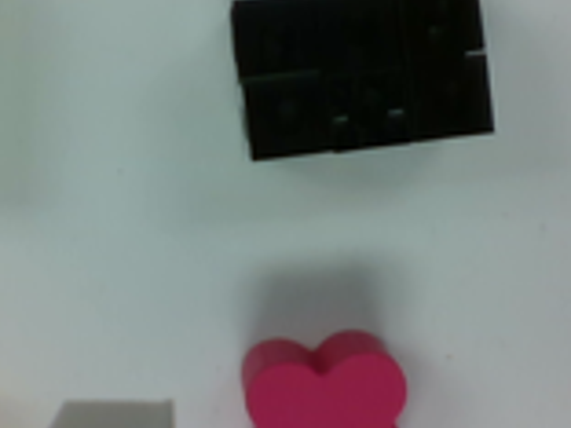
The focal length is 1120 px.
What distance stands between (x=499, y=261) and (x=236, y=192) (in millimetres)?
73

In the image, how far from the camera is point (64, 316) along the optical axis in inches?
11.74

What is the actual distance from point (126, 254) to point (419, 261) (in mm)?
78

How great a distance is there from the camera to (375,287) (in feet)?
0.996

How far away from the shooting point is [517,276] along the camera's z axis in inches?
12.05

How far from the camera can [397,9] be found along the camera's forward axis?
10.20 inches

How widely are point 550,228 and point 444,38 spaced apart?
71 millimetres

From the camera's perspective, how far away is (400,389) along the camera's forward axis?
0.282 meters

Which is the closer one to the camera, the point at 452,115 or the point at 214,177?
the point at 452,115

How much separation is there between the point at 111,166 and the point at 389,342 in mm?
88

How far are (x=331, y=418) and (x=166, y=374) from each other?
0.048m

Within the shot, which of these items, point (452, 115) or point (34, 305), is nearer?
point (452, 115)

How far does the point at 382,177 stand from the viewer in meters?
0.301

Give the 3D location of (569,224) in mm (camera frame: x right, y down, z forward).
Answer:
(76, 3, 306)

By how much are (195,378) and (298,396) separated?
3.5 centimetres

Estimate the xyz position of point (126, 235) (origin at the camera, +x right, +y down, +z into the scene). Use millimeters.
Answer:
(-42, 6, 297)

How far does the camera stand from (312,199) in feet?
0.983

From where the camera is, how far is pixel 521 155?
30.3 centimetres

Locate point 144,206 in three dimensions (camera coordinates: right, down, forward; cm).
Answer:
(-3.7, -0.2, 29.7)

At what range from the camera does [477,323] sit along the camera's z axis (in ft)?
1.006
